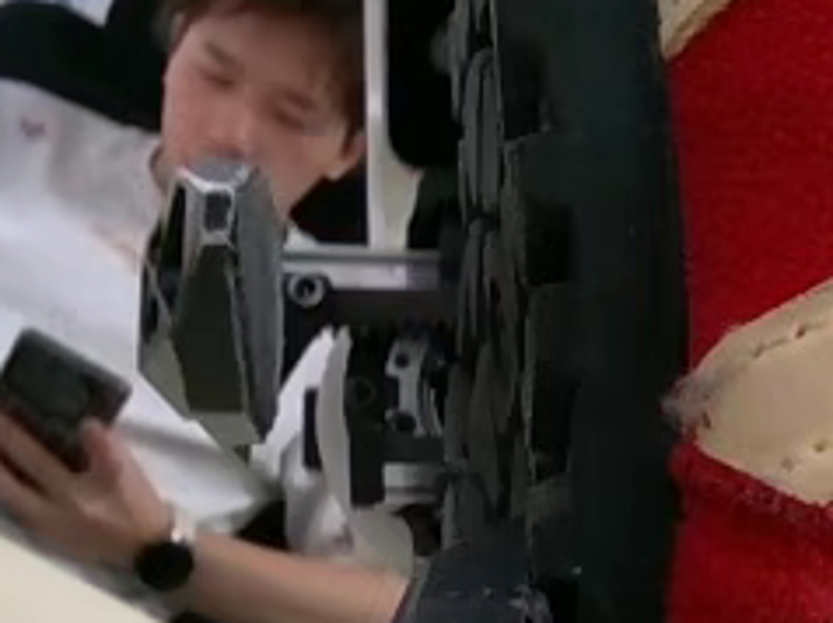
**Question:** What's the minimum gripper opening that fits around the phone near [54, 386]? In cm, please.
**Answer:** About 6.6cm.

